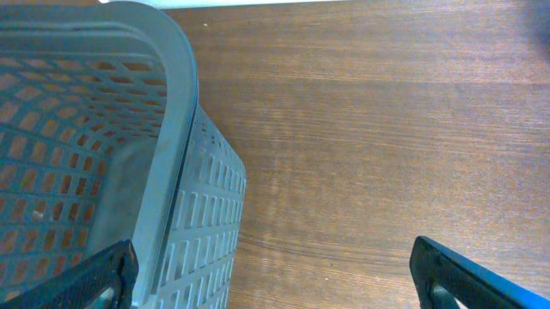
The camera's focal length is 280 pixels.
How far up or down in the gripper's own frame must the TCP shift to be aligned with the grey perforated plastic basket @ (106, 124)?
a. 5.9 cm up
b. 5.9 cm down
b
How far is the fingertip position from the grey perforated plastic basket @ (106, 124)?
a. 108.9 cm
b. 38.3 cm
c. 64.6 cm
b
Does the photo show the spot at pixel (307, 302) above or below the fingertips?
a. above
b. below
b
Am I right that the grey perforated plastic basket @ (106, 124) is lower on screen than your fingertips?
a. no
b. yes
a
